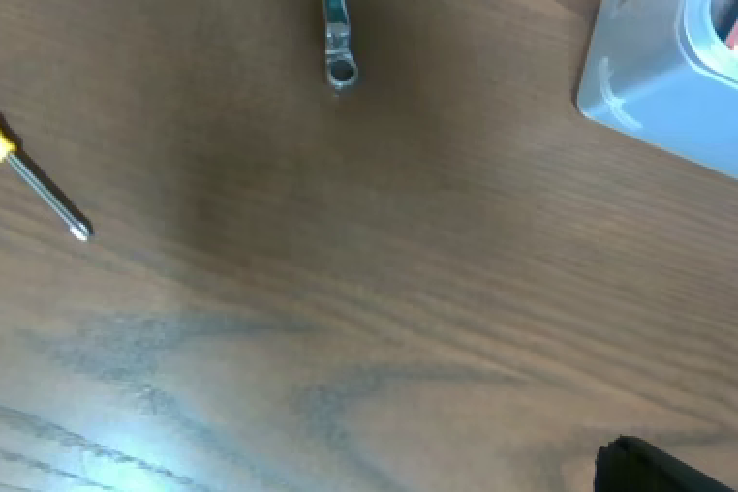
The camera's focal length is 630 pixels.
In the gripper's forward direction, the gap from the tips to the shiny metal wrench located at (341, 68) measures 0.23 m.
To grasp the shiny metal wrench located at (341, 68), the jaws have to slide right.
